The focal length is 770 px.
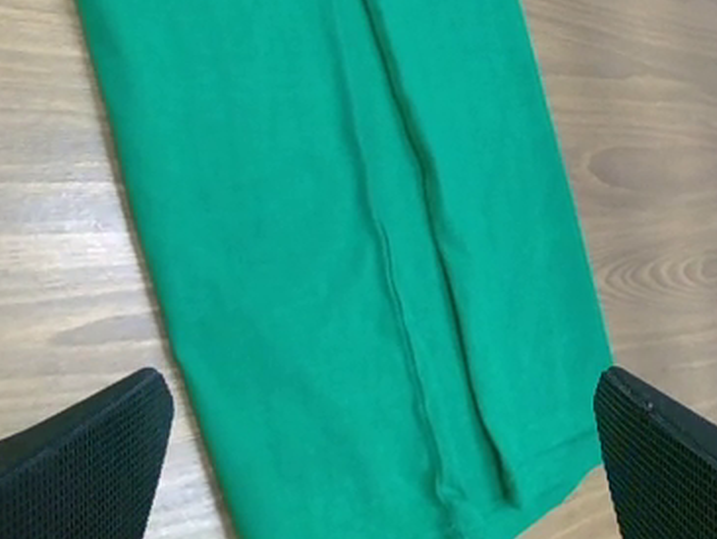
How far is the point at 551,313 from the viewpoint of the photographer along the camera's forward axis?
0.417 meters

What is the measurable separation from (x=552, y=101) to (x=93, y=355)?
0.959ft

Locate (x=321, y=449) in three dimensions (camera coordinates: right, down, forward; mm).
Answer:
(-16, 76, 324)

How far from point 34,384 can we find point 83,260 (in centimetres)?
4.6

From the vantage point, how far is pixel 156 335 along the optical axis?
0.293 m

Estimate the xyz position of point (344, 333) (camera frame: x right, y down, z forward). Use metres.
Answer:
(-0.006, 0.028, 0.336)

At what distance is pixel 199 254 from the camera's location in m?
0.298

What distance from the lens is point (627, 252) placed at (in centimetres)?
47.3

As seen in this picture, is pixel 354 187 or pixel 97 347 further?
pixel 354 187

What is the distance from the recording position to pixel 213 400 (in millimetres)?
296

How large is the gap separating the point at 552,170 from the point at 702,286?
17.5 cm

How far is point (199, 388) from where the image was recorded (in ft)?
0.964

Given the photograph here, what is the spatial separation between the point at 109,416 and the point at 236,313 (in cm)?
18.3

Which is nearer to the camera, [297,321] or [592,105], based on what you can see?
[297,321]

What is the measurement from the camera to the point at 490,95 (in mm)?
398

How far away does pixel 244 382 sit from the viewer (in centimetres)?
30.5

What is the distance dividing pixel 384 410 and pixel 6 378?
155mm

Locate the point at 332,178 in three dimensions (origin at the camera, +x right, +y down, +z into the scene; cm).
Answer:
(-1.1, -4.0, 33.9)

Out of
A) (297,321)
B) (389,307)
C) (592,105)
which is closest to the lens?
(297,321)

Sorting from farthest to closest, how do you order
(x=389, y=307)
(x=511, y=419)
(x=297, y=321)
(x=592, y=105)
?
(x=592, y=105), (x=511, y=419), (x=389, y=307), (x=297, y=321)

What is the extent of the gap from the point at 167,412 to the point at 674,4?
1.662ft

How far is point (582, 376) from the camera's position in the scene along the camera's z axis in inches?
16.92

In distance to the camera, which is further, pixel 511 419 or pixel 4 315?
pixel 511 419
